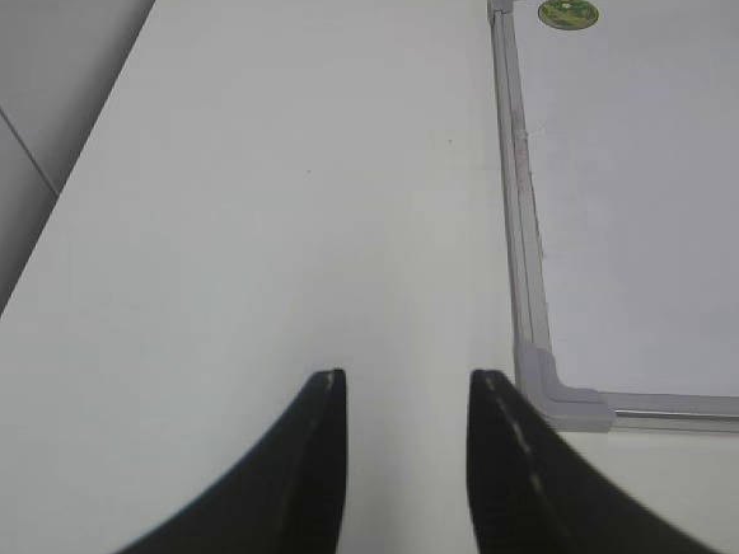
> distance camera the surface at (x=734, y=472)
The camera is 33.8 centimeters from the surface at (x=734, y=472).
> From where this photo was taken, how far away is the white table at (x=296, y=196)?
I'd say 47.7 centimeters.
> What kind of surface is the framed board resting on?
It is resting on a plain, smooth white surface.
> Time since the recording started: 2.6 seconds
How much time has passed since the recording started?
2.6 seconds
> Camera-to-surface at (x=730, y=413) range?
The depth is 35.0 centimeters.
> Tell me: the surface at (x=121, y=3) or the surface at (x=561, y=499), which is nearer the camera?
The surface at (x=561, y=499) is nearer the lens.
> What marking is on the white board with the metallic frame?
a green oval sticker
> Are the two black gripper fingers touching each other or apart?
apart
